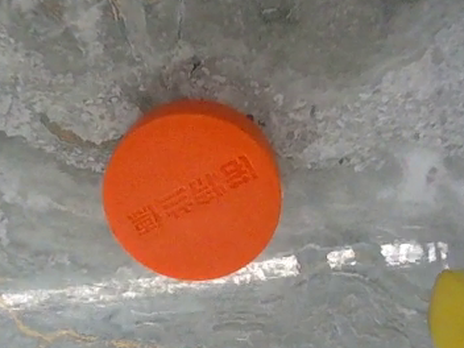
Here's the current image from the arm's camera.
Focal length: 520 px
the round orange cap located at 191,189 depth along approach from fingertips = 0.050 m
